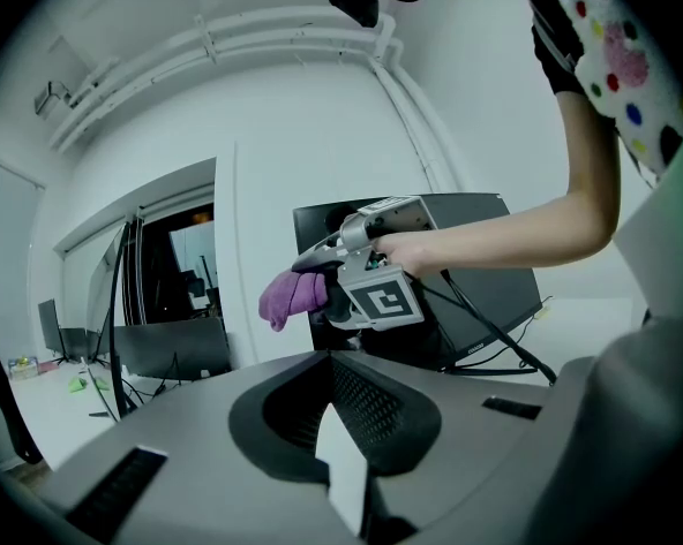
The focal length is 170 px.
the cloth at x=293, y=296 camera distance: 22 cm
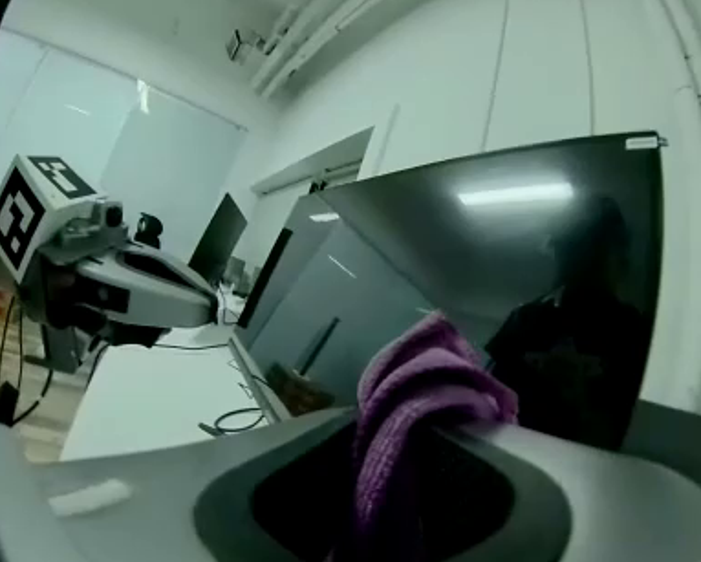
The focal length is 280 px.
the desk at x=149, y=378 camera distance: 53 cm
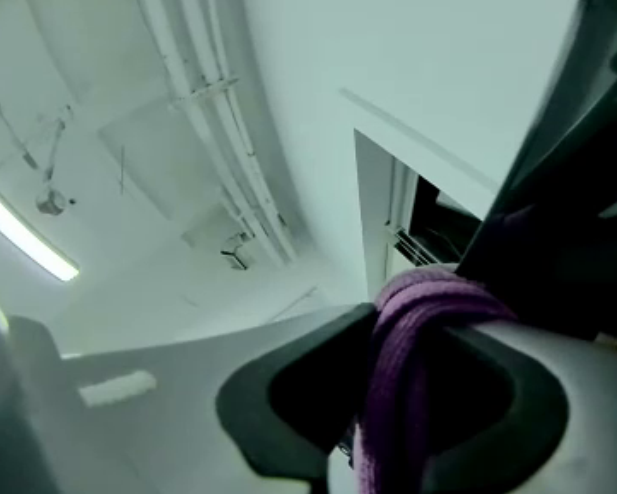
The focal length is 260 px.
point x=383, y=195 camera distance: 119 cm
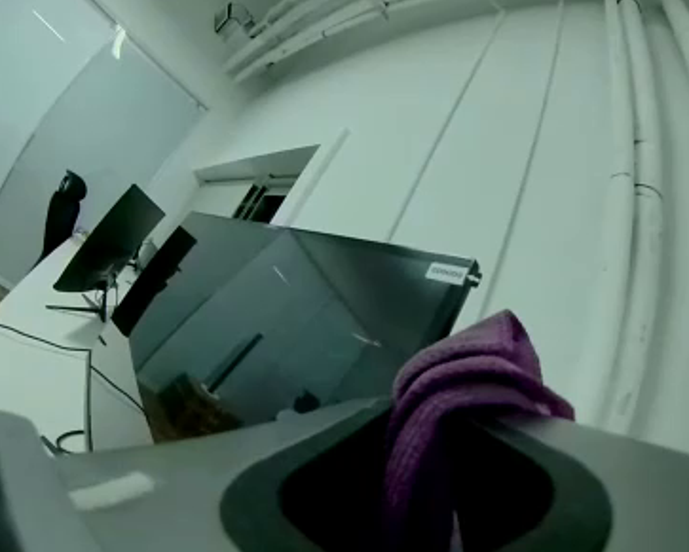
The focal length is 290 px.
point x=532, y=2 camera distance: 86 cm
